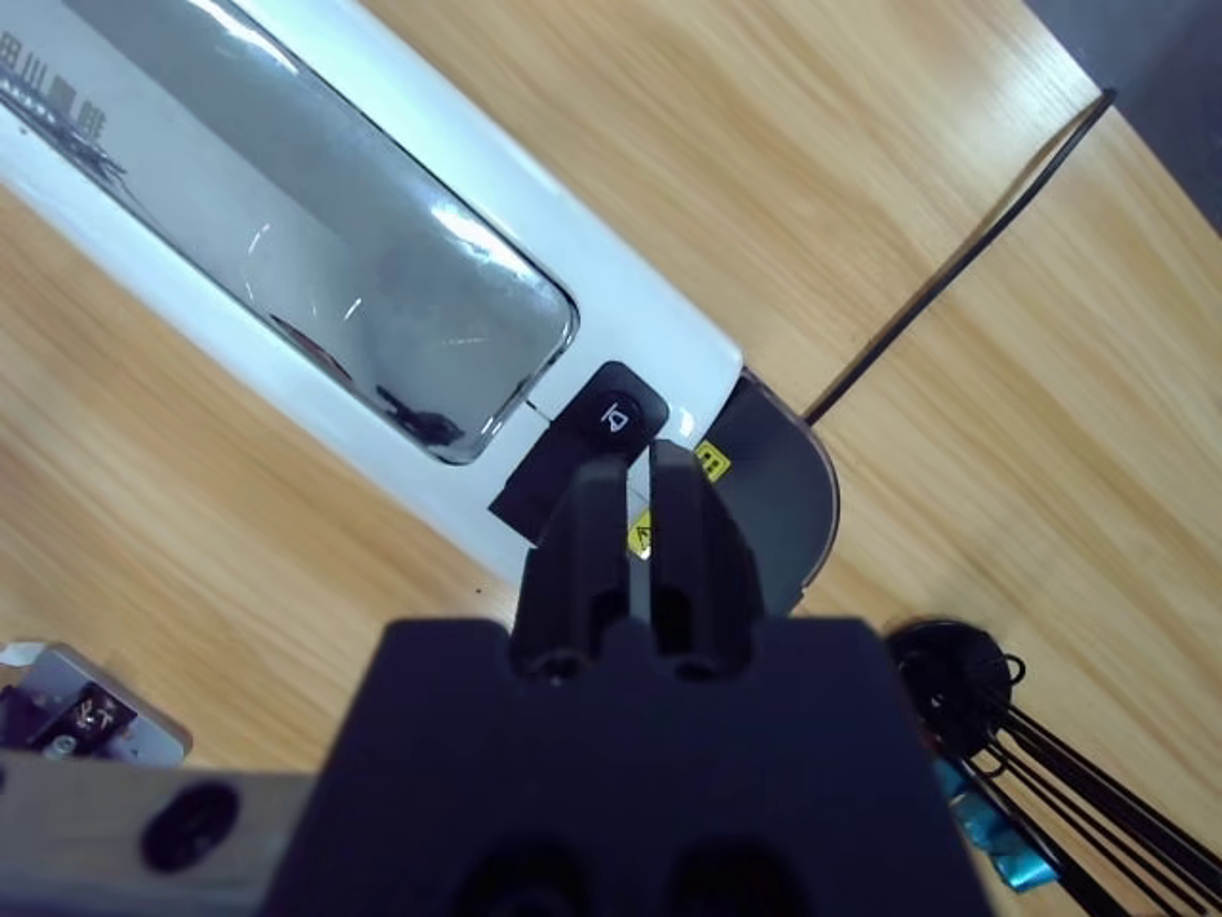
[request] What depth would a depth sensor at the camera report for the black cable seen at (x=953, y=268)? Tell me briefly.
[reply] 0.348m, roughly.
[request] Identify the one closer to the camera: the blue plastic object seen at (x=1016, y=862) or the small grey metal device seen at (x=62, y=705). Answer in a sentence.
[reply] The blue plastic object is nearer.
